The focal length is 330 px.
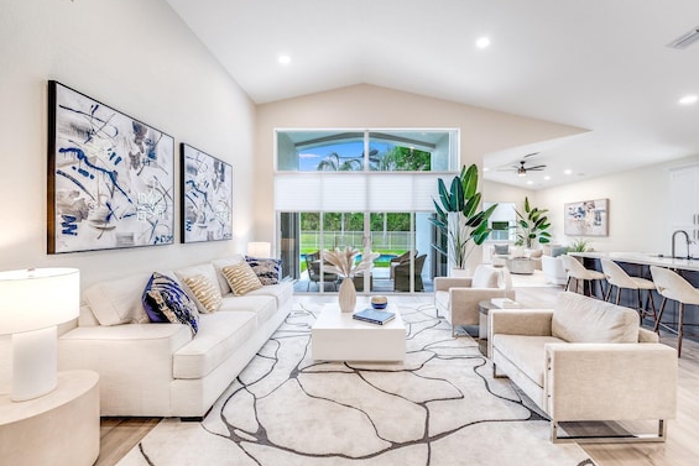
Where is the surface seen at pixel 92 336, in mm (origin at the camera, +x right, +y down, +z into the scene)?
(-1659, 669, 2236)

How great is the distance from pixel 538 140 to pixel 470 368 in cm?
442

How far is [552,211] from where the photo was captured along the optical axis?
9.93m

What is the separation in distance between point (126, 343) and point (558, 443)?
273cm

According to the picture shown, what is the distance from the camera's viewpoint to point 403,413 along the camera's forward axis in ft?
7.43

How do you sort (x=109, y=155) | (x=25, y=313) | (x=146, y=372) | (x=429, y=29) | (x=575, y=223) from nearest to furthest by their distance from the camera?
(x=25, y=313) < (x=146, y=372) < (x=109, y=155) < (x=429, y=29) < (x=575, y=223)

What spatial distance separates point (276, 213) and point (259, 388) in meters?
3.79

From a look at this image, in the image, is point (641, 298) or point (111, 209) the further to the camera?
point (641, 298)

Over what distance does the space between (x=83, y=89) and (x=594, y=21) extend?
4.46 m

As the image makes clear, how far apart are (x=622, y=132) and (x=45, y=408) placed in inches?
289

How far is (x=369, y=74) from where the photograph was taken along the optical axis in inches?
213

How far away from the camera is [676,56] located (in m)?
3.21

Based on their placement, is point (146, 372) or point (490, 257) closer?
point (146, 372)

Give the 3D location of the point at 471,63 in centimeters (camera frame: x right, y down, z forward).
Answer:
(166, -229, 434)

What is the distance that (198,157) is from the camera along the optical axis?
396 cm

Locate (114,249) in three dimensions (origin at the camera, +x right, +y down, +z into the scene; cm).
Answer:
(-187, 12, 274)

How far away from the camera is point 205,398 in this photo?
2.26m

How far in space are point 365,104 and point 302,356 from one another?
4.34 meters

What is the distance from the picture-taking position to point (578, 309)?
96.7 inches

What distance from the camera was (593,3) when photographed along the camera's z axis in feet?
9.36

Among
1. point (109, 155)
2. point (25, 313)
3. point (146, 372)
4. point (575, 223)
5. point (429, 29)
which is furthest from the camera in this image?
point (575, 223)

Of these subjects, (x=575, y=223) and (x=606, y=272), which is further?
(x=575, y=223)

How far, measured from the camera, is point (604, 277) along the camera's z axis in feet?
14.3
